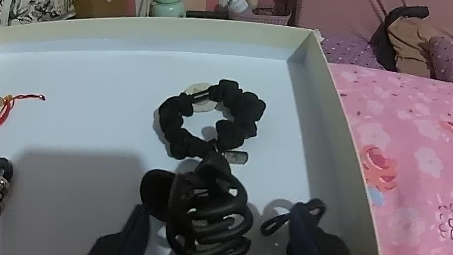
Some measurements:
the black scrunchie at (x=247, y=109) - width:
65 millimeters
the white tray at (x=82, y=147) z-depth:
179 millimeters
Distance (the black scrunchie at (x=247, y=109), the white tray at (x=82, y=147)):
110 millimeters
